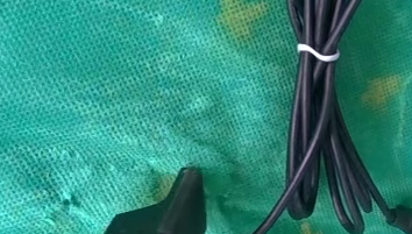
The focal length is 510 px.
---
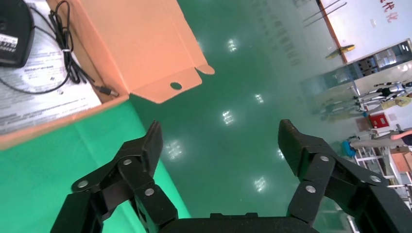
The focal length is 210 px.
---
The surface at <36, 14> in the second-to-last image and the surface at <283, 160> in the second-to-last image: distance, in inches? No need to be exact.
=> 3 inches
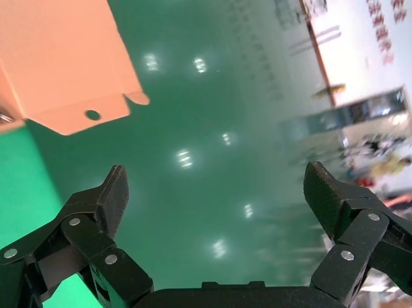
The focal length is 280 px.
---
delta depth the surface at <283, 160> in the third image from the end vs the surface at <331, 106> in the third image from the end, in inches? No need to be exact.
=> 1 inch
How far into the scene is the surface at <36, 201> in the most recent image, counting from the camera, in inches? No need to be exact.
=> 15 inches
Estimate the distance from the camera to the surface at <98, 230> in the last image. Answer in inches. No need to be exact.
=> 4 inches
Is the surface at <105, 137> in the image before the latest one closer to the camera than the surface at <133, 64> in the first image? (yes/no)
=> no
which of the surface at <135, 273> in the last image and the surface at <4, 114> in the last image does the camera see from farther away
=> the surface at <4, 114> in the last image
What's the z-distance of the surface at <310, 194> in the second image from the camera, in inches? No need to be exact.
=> 3 inches
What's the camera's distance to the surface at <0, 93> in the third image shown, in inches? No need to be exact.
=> 14 inches
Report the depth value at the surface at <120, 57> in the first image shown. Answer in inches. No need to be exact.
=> 6 inches
